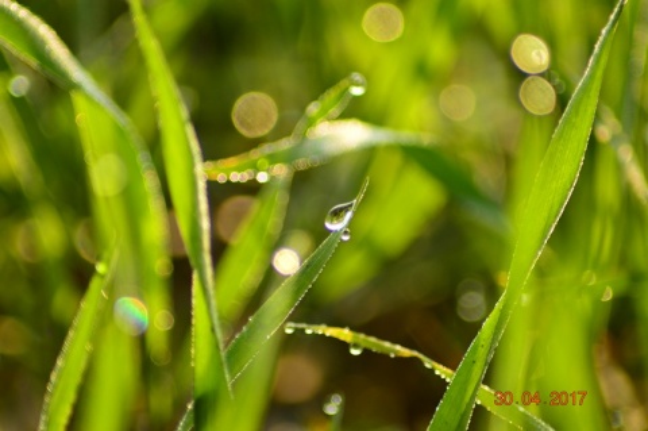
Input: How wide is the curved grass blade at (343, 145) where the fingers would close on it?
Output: About 0.5 cm.
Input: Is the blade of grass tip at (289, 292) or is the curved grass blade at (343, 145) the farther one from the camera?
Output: The curved grass blade.
